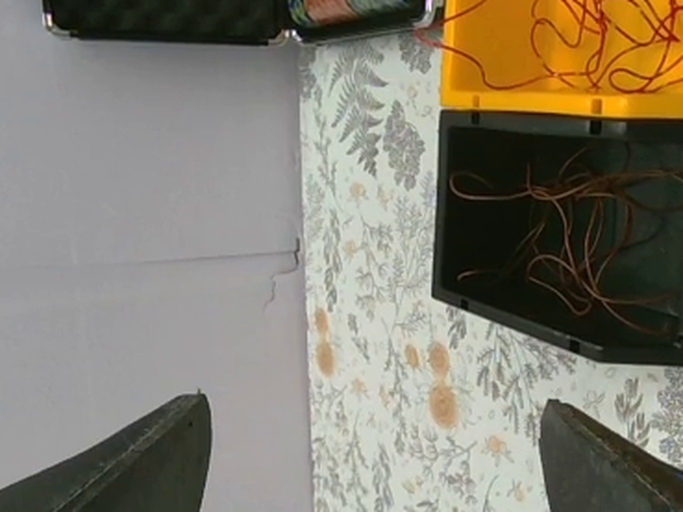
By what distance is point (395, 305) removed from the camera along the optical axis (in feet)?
2.136

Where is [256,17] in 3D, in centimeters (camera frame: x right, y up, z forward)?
(-7.7, 21.7, 69.4)

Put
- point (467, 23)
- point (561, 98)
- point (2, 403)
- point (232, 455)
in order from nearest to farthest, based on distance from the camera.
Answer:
point (561, 98), point (467, 23), point (2, 403), point (232, 455)

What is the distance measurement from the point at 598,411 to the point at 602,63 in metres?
0.216

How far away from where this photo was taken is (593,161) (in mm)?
440

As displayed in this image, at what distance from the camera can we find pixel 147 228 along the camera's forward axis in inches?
28.56

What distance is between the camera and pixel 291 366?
0.816 m

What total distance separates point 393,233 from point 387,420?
18.0cm

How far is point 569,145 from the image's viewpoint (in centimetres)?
45.0

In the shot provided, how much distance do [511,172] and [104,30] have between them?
0.388m

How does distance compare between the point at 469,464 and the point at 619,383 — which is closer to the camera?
the point at 619,383

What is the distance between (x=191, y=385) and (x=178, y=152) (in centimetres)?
23.7

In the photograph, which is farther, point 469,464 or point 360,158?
point 360,158

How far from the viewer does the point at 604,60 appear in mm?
426

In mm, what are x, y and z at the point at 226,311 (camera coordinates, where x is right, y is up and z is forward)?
(-120, -60, 773)

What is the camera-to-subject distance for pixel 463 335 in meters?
0.572

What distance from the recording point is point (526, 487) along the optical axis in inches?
20.58

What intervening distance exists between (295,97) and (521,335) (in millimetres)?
387

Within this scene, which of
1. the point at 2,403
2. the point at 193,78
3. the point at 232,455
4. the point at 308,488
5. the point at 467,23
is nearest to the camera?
the point at 467,23

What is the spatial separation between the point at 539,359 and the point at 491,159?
147 mm

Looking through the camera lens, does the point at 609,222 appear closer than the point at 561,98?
No

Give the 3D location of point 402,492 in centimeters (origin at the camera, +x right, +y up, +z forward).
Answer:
(5.8, -22.5, 67.1)

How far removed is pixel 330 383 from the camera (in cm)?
77.4
